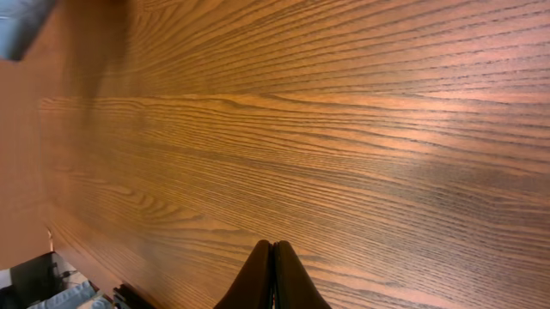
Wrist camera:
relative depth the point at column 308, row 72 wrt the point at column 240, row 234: -3.1 inches
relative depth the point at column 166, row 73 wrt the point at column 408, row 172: 6.7 inches
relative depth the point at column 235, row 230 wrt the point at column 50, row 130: -13.8 inches
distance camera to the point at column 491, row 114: 7.6 inches
